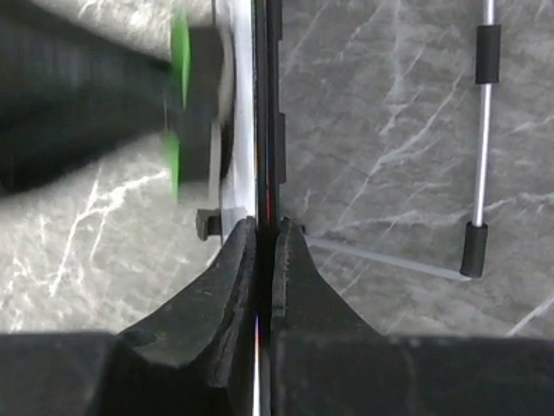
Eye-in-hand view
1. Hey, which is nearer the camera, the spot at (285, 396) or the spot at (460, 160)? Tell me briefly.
Should be the spot at (285, 396).
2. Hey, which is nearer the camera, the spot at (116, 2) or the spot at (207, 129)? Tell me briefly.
Should be the spot at (207, 129).
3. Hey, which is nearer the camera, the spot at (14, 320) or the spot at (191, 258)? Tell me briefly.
Should be the spot at (191, 258).
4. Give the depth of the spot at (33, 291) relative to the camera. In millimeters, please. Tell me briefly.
Close to 565 mm.
